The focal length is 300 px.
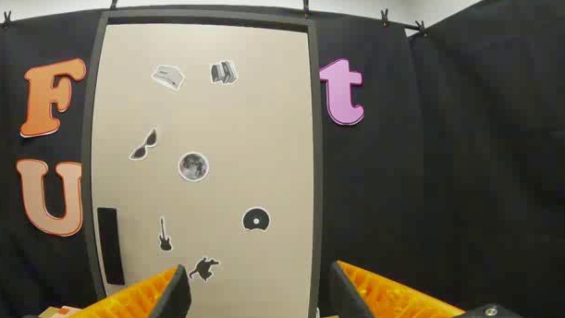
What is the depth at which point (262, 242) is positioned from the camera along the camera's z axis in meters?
0.425

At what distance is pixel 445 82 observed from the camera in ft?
3.532

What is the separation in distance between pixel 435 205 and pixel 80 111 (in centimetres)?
136.7

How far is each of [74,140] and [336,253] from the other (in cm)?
105.5

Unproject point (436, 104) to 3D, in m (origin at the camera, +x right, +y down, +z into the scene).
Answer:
(0.648, -0.248, 1.137)

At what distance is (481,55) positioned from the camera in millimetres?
888

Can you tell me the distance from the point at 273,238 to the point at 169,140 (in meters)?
0.218

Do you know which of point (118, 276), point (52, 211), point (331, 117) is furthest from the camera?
point (331, 117)

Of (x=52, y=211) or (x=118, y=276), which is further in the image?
(x=52, y=211)

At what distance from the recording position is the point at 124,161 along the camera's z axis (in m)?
0.377

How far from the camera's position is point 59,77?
77.7cm

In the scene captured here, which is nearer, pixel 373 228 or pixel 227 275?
pixel 227 275

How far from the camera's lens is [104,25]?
0.371 metres

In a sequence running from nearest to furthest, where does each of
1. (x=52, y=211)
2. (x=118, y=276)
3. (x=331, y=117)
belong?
(x=118, y=276)
(x=52, y=211)
(x=331, y=117)

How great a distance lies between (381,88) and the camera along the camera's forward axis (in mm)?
1227

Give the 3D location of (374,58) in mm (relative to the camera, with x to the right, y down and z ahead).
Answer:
(419, -502, 1234)

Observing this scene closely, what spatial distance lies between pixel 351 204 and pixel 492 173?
0.567 meters

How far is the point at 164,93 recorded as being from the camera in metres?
0.395

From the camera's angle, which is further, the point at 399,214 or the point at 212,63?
the point at 399,214

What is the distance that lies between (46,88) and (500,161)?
62.14 inches

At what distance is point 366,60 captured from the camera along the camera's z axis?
1227 mm

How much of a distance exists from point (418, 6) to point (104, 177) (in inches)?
72.54

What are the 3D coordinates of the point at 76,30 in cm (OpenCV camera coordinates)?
(-72.5, -51.8, 79.9)
